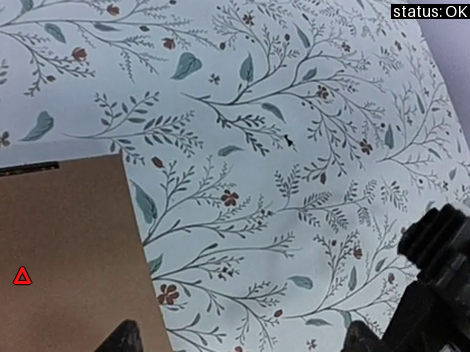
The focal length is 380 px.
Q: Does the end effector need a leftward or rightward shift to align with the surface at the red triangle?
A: Left
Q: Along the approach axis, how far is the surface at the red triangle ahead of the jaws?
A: 0.067 metres
